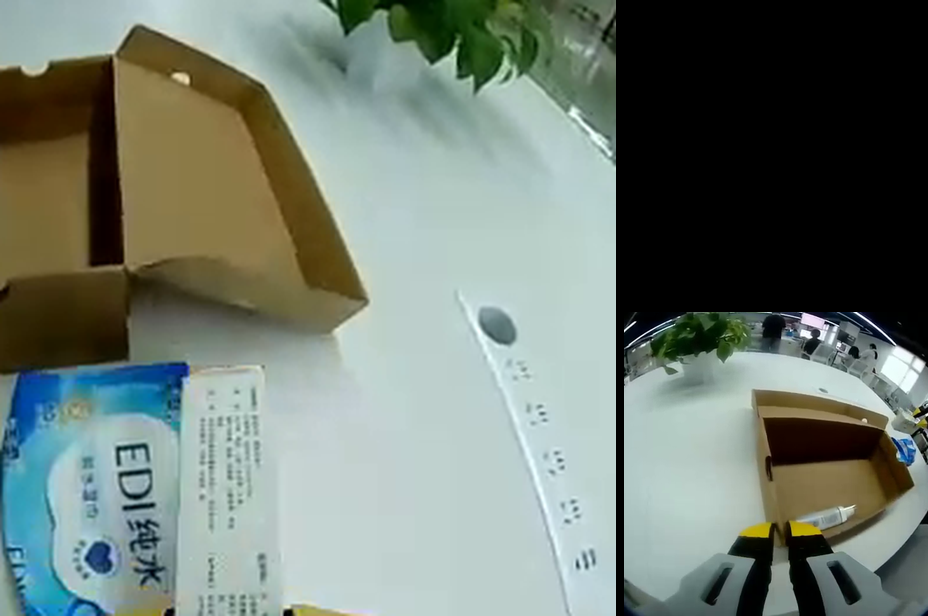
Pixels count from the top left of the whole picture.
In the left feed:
From where the camera sits, does the point at <14, 92> lie nearer than the point at <242, 352>?
a: No
b: Yes
a: No
Work out how far the point at <151, 141> is from the camera's viewpoint.
a: 0.525 meters
b: 0.222 meters
c: 0.341 meters
d: 0.809 meters
c: 0.341 meters
what depth is the point at <305, 460> at
a: 0.146 meters
b: 0.600 meters
c: 0.296 meters
c: 0.296 meters
Of the point at <486, 246> and the point at <340, 439>, is the latter farther from the camera?
a: No
b: Yes
a: No
Report the depth value at the point at <186, 223>.
a: 0.308 meters
b: 0.207 meters
c: 0.459 meters
d: 0.139 meters
a: 0.308 meters
The point at <305, 460> from the point at <242, 352>, distance?
a: 0.367 meters
b: 0.086 meters
c: 0.178 meters
b: 0.086 meters
